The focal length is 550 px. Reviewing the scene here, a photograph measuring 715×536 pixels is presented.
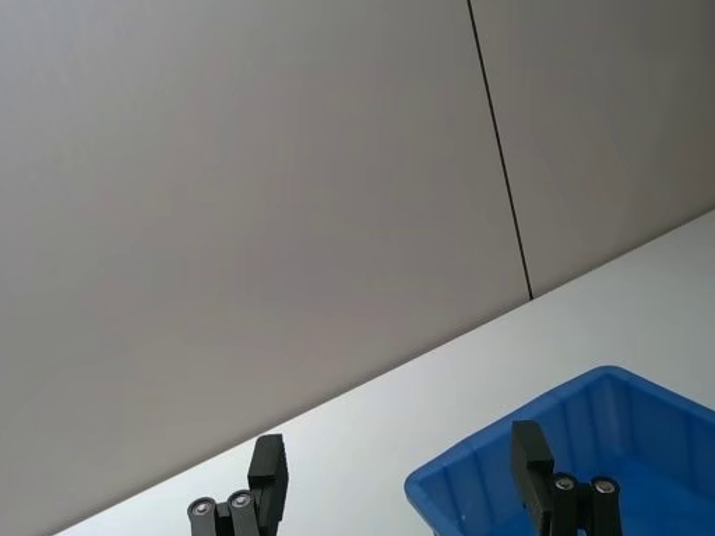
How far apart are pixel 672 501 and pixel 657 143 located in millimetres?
503

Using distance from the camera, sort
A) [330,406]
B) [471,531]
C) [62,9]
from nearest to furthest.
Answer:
[471,531] → [62,9] → [330,406]

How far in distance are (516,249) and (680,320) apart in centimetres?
19.3

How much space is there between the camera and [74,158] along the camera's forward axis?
0.475 metres

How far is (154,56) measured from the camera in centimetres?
48.0

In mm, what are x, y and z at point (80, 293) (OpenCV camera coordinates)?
(-246, 23, 491)

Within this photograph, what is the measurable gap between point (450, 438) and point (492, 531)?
0.115 m

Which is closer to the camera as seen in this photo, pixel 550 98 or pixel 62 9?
pixel 62 9

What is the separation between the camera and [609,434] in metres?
0.394

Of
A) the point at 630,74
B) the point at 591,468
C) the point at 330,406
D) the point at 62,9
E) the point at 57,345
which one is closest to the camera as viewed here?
the point at 591,468

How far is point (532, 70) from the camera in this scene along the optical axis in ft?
2.012

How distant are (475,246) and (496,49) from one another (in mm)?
219

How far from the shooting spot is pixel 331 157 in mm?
555

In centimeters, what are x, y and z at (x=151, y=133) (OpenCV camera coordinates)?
(-18.4, -12.0, 49.2)

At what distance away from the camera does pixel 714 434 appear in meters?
0.316

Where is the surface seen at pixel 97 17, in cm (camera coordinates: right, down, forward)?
(-21.8, -21.0, 45.9)

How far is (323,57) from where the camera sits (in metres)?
0.532

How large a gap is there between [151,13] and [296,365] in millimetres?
359

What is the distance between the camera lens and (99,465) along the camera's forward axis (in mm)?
524

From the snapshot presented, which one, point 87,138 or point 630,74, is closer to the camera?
point 87,138

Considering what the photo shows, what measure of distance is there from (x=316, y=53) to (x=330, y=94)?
0.040 metres

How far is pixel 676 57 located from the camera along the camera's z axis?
67.4 cm
